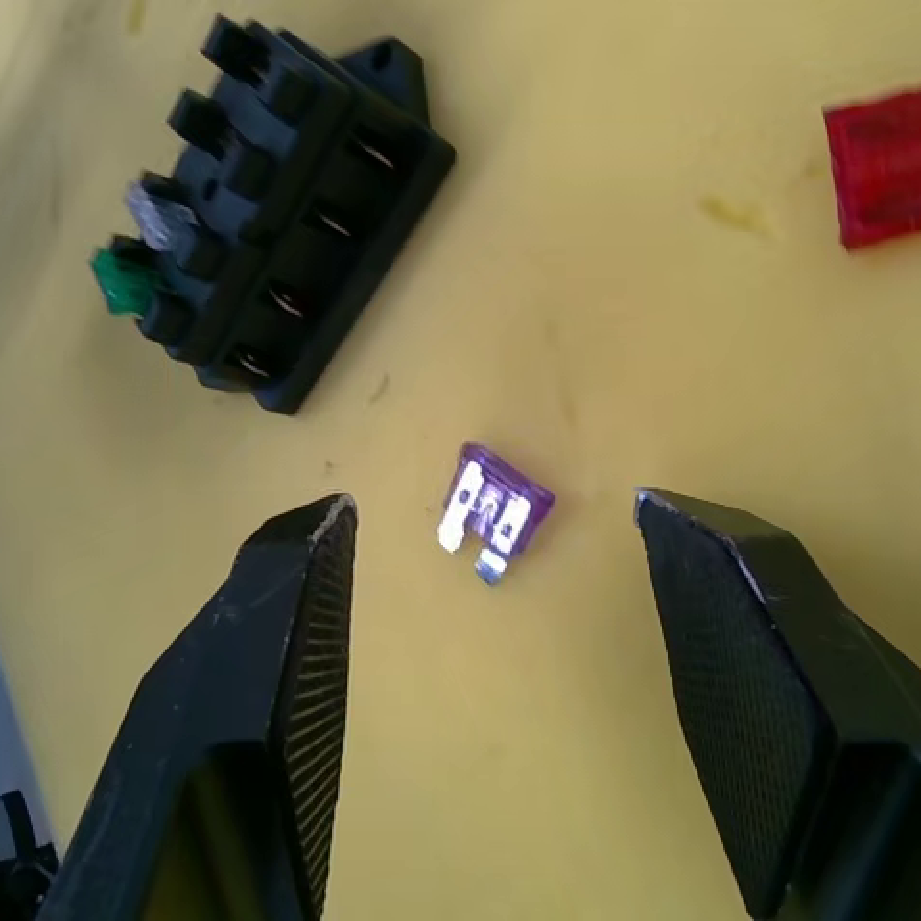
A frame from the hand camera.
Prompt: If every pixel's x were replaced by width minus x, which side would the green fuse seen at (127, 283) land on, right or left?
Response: Right

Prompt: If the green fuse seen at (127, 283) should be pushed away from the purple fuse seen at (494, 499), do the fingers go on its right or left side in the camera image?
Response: Right

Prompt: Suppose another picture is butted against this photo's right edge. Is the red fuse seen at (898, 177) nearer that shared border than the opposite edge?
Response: Yes

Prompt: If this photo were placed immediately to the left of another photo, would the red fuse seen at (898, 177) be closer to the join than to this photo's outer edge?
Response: Yes

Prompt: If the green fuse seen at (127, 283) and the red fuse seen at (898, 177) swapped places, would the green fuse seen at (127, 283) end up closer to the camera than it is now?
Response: Yes

